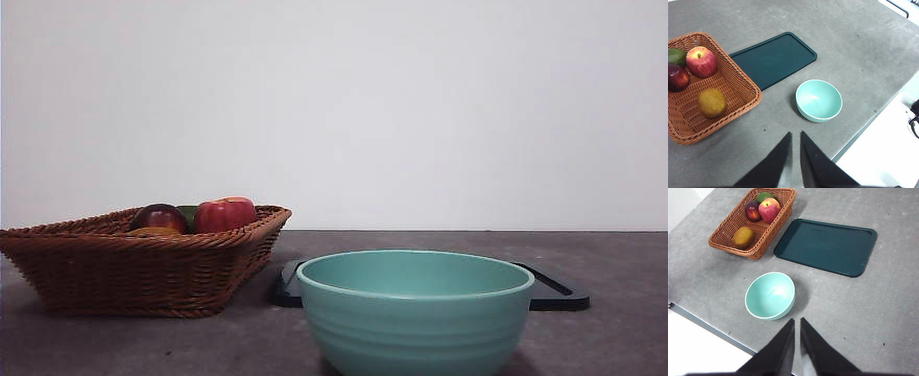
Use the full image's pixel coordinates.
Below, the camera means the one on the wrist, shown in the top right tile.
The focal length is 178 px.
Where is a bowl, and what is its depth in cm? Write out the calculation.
Location: (818, 99)
Edge pixels: (796, 104), (841, 96)
Apparent size = √((841 - 796)² + (104 - 96)²) = 46 px
True size ≈ 12.4 cm
Distance from the camera = focal length × true size / apparent size = 178 × 12.4 / 46 = 48.0 cm
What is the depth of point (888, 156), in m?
0.446
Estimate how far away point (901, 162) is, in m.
0.441
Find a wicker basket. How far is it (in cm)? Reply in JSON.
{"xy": [742, 84], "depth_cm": 44.0}
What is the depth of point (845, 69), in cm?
60.2
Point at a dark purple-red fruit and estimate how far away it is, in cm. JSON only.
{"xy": [678, 77], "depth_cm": 40.9}
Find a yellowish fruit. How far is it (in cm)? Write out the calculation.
Location: (712, 103)
Edge pixels: (705, 90), (718, 115)
Apparent size = √((718 - 705)² + (115 - 90)²) = 28 px
True size ≈ 6.6 cm
Distance from the camera = focal length × true size / apparent size = 178 × 6.6 / 28 = 42.0 cm
